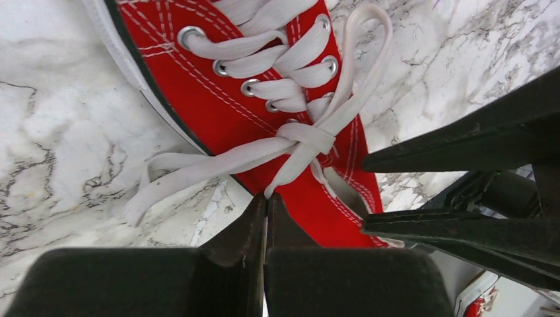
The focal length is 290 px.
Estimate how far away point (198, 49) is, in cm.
10.2
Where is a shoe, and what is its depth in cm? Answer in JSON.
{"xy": [232, 63], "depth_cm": 11.1}
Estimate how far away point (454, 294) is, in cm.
65.3
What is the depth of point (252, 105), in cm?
13.1
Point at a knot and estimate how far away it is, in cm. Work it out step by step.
Location: (300, 132)
Opposite edges: (282, 125), (332, 145)
Apparent size = √((332 − 282)² + (145 − 125)²) = 54 px
Real size ≈ 2.4 cm
Distance from the camera = focal length × real size ÷ apparent size = 290 × 2.4 ÷ 54 = 12.9 cm
